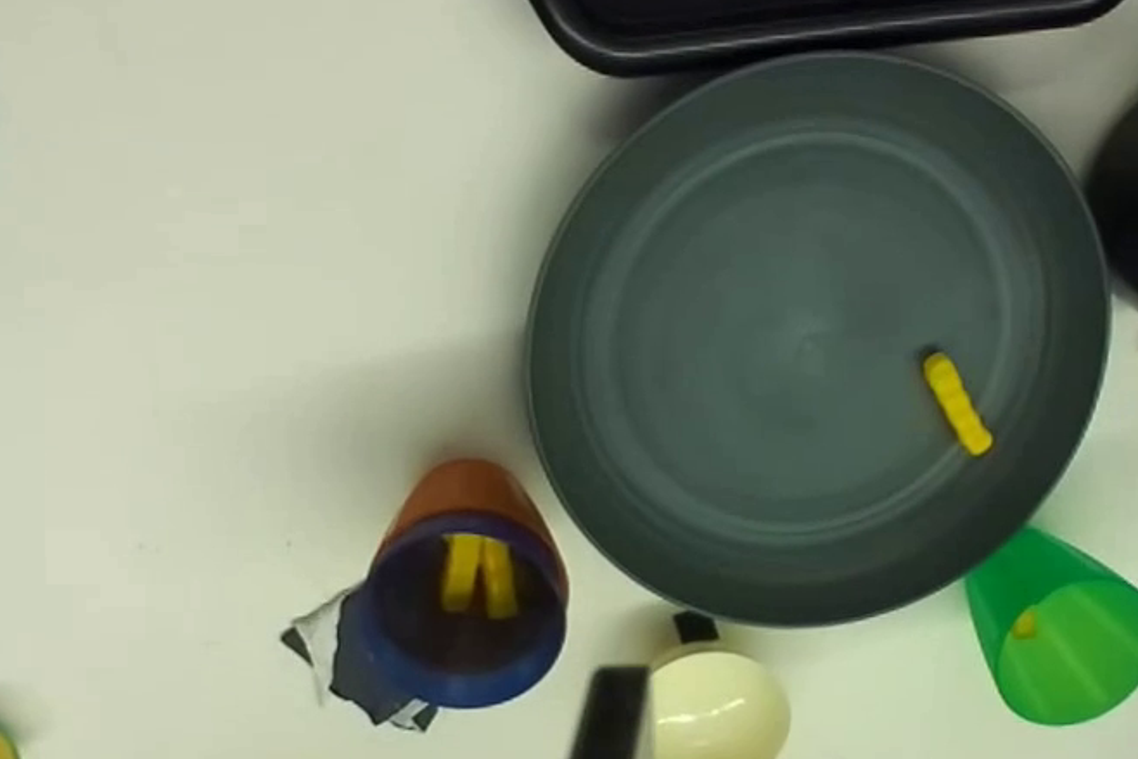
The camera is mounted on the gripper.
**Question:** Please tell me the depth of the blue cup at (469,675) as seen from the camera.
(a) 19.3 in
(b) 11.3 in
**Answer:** a

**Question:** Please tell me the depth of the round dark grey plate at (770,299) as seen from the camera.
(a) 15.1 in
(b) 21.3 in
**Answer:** b

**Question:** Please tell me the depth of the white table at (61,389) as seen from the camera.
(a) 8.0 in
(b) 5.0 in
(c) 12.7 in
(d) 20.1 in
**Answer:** d

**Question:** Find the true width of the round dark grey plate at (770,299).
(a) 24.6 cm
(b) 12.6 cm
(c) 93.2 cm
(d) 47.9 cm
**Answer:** a

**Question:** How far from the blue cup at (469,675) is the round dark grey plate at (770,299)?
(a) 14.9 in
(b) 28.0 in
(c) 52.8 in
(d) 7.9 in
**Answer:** d

